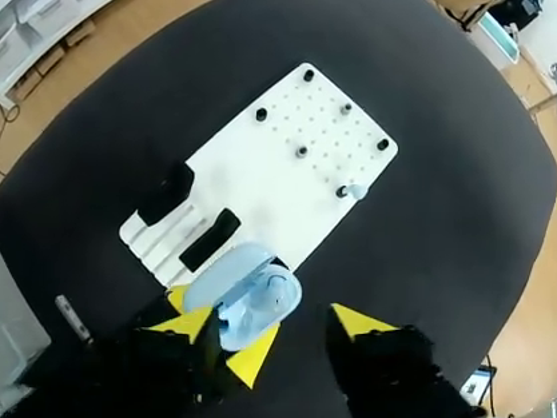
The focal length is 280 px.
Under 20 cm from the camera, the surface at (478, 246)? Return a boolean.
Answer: false
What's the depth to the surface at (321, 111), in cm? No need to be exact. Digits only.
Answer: 31
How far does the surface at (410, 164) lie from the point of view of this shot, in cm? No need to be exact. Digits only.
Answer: 32
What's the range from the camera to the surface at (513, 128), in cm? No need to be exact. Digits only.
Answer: 37
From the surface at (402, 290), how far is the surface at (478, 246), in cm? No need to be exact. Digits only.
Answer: 14
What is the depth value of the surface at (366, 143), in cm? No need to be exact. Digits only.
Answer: 31
